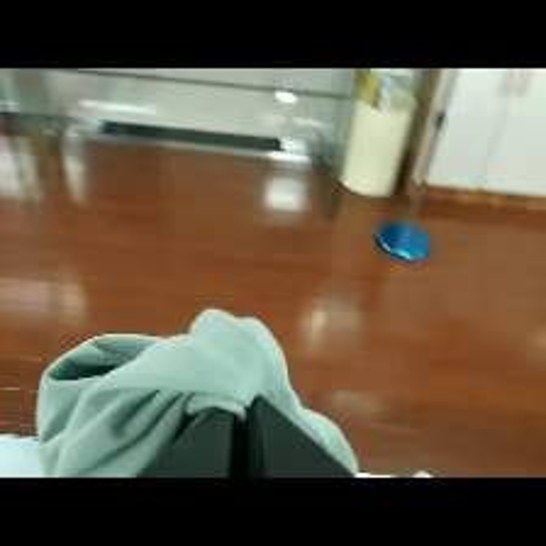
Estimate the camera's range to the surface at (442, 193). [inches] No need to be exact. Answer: Close to 51in.
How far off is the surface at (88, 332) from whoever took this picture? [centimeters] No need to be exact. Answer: It's about 91cm away.
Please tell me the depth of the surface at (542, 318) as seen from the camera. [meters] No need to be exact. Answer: 1.03m, roughly.
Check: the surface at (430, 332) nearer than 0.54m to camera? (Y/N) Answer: N.
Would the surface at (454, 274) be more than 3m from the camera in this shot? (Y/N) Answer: N.
